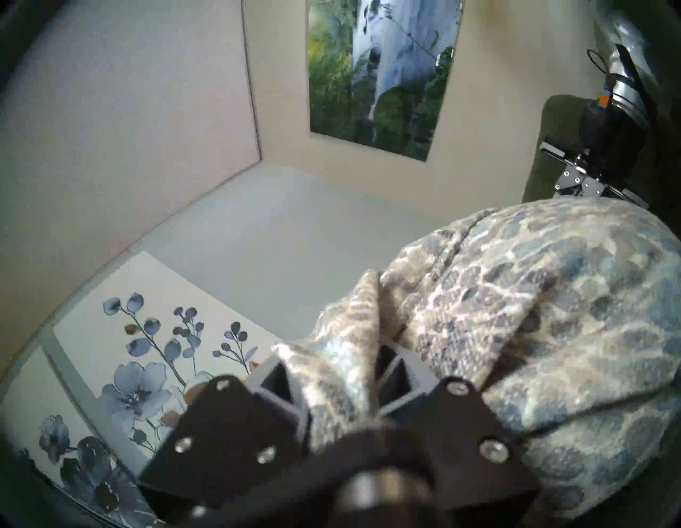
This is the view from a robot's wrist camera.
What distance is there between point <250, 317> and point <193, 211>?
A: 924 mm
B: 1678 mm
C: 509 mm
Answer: A
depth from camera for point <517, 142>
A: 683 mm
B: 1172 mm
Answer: B
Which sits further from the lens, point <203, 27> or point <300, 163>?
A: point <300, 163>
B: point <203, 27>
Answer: A
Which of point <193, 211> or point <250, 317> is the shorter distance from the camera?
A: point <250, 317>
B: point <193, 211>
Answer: A
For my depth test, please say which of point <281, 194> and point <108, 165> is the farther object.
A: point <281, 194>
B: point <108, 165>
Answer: A
